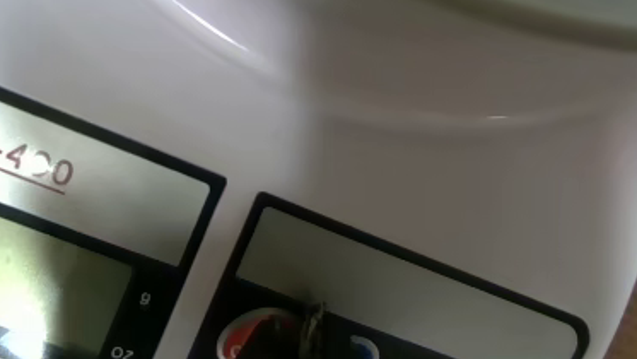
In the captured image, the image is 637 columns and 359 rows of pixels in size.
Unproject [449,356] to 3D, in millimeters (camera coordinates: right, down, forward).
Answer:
(24, 32, 102)

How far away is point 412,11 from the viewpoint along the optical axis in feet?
0.30

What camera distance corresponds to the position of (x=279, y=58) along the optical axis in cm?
8.9

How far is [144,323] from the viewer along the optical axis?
0.304 ft

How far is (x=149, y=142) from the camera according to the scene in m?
0.09

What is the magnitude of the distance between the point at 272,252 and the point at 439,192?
0.03 m

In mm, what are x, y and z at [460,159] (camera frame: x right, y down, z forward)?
(24, -3, 97)

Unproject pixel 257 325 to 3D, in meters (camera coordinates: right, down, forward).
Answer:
(-0.010, 0.023, 0.089)

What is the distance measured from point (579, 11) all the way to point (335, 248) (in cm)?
5.8

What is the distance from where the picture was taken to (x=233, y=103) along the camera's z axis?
0.09 metres

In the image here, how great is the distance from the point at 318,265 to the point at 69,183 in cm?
4.3

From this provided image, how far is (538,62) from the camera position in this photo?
0.316ft

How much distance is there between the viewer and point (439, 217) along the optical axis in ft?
0.32

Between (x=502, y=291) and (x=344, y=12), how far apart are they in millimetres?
57

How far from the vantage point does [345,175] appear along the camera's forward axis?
0.306ft

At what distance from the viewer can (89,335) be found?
0.300 ft

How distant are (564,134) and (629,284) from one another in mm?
32

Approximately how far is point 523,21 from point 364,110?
0.101ft
